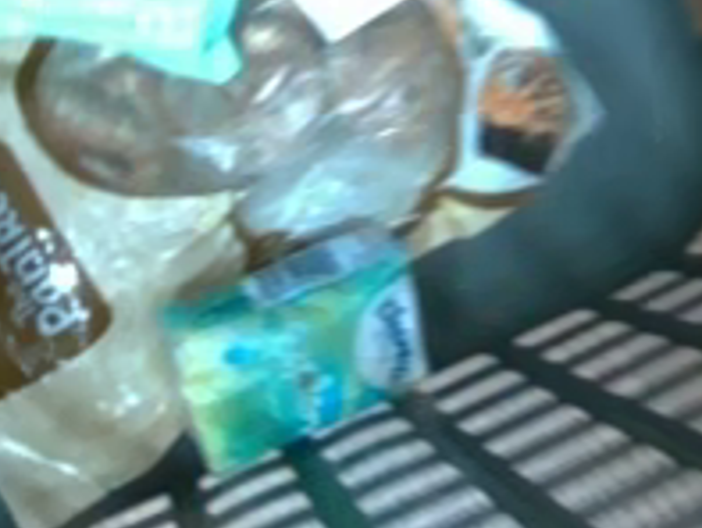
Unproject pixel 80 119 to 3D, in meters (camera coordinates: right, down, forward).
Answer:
(-0.083, -0.045, 0.351)

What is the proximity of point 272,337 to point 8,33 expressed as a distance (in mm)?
120

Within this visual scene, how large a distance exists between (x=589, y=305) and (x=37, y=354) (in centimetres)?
17.8

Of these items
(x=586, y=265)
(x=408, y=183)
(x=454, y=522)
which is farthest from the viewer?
(x=586, y=265)

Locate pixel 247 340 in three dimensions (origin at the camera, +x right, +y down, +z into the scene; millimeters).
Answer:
(-31, 22, 345)

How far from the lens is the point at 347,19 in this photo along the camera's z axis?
14.40 inches

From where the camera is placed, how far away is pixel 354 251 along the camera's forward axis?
354 mm

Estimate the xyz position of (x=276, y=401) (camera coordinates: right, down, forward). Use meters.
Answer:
(-0.023, 0.040, 0.353)

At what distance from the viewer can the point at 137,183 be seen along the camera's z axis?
35.2 centimetres

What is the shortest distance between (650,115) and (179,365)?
186mm

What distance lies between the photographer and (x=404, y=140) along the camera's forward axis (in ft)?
1.23

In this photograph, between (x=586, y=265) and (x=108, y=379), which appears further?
(x=586, y=265)

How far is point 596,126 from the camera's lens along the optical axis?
1.331 ft

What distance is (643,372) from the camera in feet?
1.03

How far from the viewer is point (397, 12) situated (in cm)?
37.0

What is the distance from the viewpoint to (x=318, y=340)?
35.1 centimetres

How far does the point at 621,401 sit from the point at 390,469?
0.207 feet

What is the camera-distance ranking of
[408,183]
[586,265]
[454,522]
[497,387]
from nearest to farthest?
1. [454,522]
2. [497,387]
3. [408,183]
4. [586,265]

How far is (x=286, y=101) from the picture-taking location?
364mm

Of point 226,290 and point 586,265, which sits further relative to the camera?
point 586,265

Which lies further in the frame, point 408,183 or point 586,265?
point 586,265

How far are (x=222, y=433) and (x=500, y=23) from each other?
6.27 inches

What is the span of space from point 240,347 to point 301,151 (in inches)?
2.60
